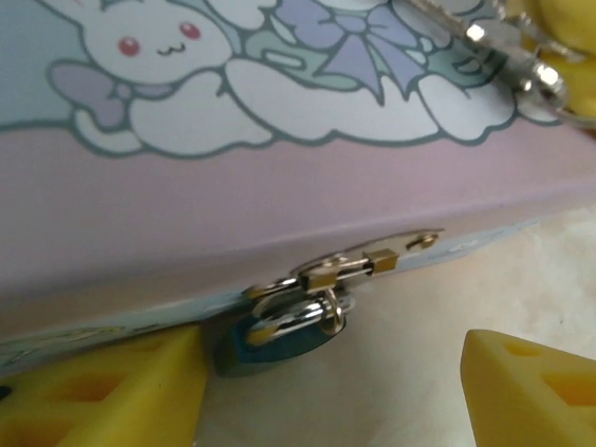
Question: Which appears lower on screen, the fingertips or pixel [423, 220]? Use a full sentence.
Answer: The fingertips are lower in the image.

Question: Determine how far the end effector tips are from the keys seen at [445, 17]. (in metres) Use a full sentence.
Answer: Distance from the claw tips to the keys seen at [445, 17] is estimated at 0.071 metres.

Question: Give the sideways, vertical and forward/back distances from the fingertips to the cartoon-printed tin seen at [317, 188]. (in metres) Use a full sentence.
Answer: To touch the cartoon-printed tin seen at [317, 188], the robot must shift its gripper 0.002 metres to the left, 0.051 metres up and 0.024 metres back.

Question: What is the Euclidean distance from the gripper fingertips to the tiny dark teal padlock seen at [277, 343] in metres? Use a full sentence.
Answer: Measured from the fingertips, the tiny dark teal padlock seen at [277, 343] is 0.016 metres away.

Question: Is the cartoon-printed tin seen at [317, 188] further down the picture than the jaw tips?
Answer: No.

